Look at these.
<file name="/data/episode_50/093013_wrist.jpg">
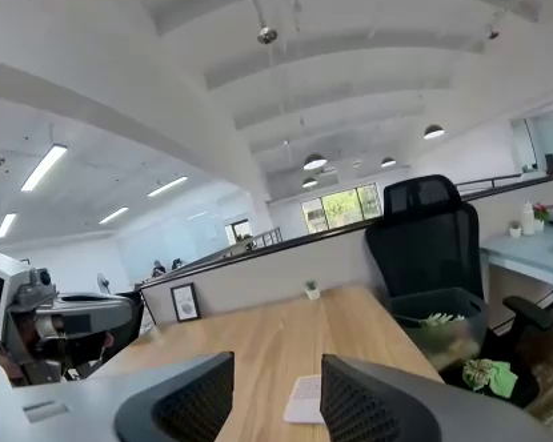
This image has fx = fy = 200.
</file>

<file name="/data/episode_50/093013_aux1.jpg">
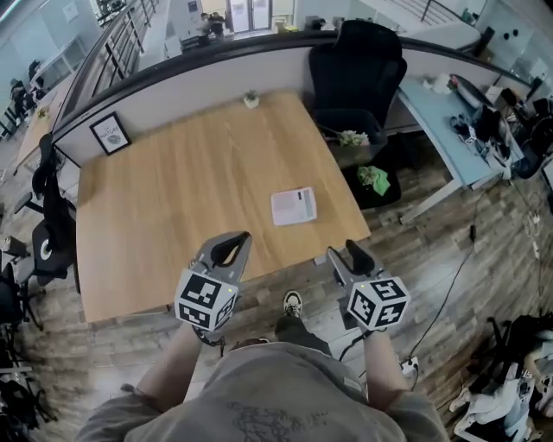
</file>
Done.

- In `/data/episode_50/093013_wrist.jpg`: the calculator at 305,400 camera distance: 1 foot.
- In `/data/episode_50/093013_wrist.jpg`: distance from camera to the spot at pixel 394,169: 21 feet.
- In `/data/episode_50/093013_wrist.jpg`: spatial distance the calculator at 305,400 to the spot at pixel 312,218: 20 feet.
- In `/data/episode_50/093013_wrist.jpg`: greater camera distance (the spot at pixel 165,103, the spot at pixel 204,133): The spot at pixel 204,133.
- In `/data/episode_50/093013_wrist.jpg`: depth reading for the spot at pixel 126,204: 17 feet.
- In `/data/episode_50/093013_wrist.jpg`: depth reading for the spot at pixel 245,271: 3 feet.
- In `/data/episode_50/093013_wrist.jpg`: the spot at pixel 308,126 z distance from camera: 17 feet.
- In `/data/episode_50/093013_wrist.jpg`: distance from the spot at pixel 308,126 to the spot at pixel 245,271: 17 feet.
